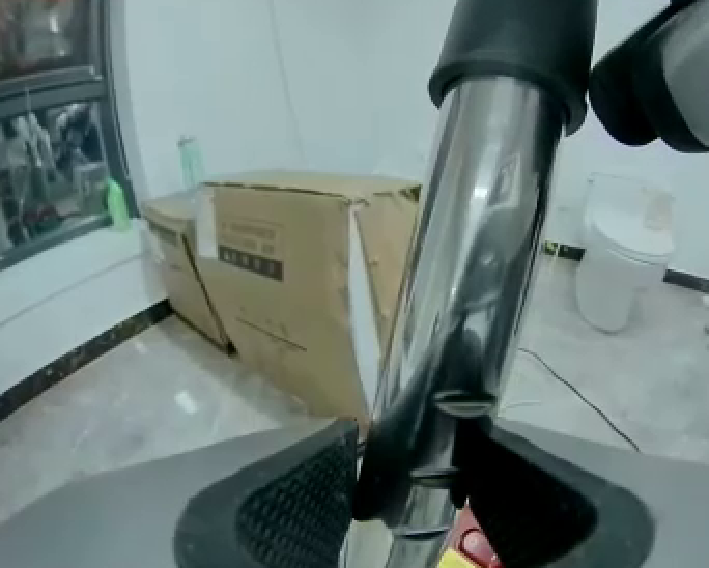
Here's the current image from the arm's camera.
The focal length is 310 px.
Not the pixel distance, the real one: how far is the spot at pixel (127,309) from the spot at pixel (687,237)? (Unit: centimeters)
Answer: 290.8cm
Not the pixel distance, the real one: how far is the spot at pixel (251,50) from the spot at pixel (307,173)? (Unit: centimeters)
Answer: 101.5cm
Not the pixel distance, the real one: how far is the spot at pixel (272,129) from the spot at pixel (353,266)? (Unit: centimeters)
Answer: 131.8cm
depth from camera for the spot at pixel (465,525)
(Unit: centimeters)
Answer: 29.0cm
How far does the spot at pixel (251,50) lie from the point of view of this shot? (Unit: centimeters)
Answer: 129.9cm
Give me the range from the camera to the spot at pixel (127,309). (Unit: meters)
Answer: 1.247m
